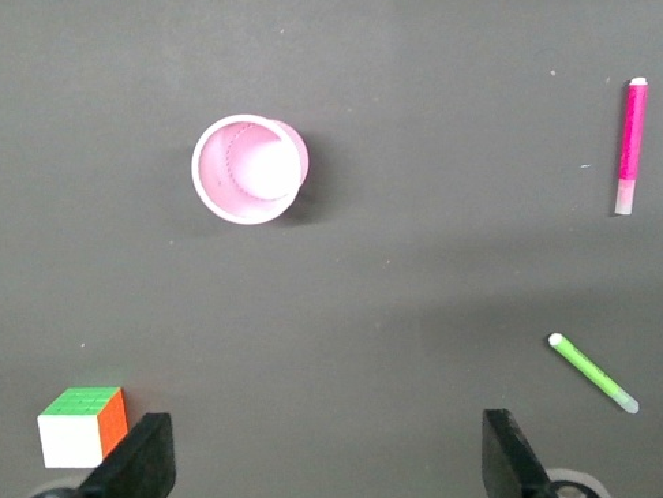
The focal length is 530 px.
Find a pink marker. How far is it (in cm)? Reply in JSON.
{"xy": [633, 130], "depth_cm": 51.6}
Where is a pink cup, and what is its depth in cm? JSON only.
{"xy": [251, 157], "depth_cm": 52.8}
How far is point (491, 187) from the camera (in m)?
0.537
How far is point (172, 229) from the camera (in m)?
0.546
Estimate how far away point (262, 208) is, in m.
0.494
